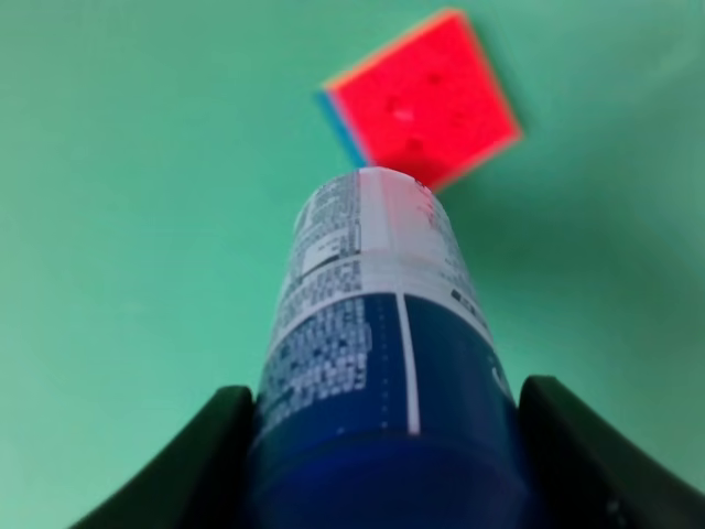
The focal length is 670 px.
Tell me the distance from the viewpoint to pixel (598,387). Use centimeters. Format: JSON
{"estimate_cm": 36.0}
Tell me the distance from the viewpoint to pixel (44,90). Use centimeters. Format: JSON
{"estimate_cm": 29.3}
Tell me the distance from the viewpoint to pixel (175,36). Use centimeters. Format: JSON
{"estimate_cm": 29.6}
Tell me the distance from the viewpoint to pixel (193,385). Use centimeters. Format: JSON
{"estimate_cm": 32.8}
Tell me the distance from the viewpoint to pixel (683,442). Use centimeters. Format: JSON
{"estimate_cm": 37.4}
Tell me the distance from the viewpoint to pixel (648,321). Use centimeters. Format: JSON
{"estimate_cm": 35.7}
